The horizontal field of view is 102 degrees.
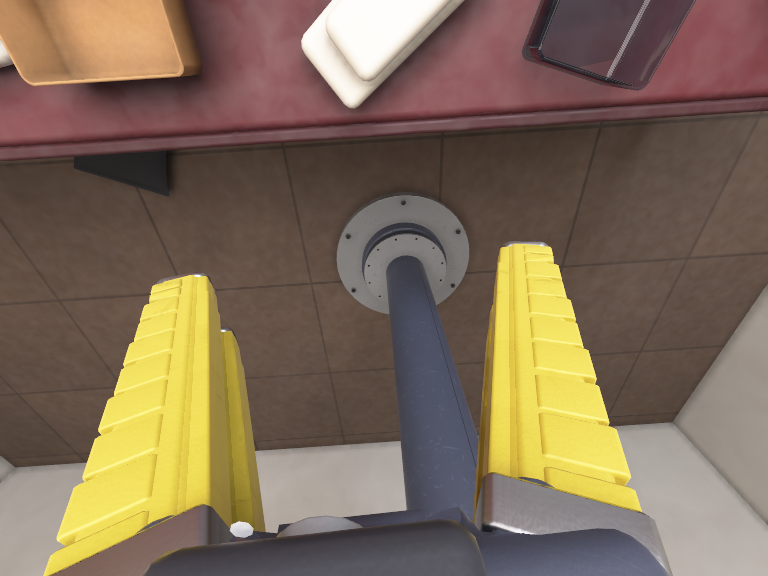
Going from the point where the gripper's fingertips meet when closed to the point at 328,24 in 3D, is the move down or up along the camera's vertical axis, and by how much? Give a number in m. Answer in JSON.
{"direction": "up", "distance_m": 0.256}

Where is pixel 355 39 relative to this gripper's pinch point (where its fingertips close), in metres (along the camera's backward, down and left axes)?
(-0.157, -0.245, 0.017)

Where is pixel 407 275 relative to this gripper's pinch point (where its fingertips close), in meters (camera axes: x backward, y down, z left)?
(-0.881, -0.045, -0.088)

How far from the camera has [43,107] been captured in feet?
1.217

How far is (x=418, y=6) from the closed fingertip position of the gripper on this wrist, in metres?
0.306

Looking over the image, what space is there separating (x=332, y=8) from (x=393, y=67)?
78mm

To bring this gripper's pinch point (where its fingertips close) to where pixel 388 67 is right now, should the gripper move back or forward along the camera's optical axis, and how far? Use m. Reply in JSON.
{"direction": "forward", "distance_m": 0.191}

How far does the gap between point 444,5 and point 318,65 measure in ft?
0.448

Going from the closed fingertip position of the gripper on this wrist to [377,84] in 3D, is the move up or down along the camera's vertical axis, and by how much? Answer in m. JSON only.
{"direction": "up", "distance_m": 0.231}

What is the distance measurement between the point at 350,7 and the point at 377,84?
0.072m

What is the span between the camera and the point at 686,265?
1.388m

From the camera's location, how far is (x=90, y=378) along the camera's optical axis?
1610mm

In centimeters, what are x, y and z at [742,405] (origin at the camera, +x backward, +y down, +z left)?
(-159.5, 59.9, -182.9)

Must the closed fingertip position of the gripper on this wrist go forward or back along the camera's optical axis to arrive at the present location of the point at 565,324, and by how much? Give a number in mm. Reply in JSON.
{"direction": "back", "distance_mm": 60}

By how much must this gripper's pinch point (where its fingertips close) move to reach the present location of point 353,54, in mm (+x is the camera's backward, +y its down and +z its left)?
(-164, -236, 19)

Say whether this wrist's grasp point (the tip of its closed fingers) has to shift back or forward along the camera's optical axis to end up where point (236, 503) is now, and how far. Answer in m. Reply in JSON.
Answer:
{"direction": "back", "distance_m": 0.063}

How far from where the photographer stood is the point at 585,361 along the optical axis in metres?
0.075

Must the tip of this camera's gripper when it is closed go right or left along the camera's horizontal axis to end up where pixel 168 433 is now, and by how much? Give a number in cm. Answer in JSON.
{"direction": "left", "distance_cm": 3.6}

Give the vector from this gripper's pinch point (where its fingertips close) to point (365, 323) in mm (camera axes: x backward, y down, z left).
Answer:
(-1344, 165, 77)

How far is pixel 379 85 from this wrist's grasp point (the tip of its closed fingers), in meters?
0.333
